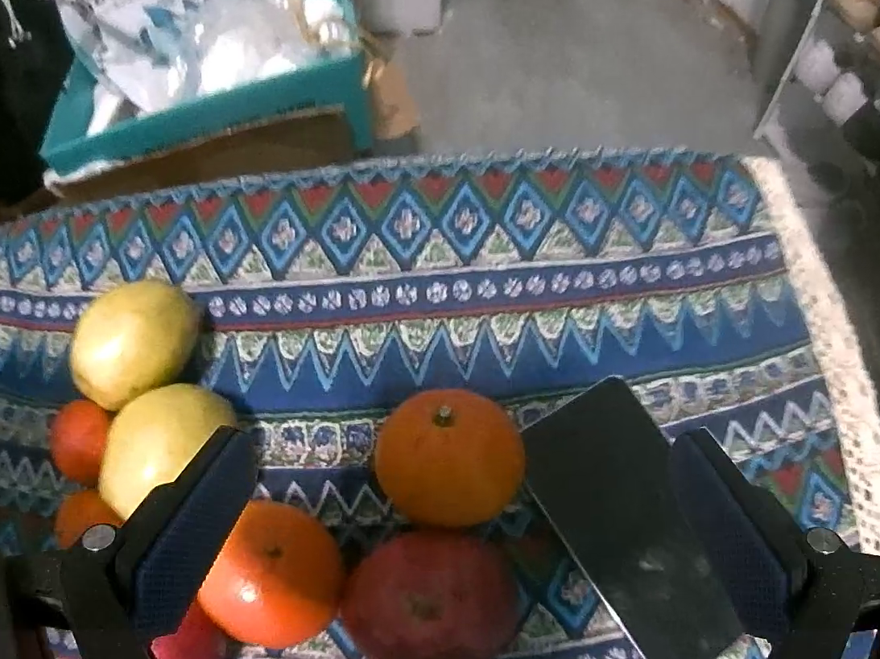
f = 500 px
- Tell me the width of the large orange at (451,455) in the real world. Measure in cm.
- 6.2 centimetres.
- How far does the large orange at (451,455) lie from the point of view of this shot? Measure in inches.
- 7.3 inches.
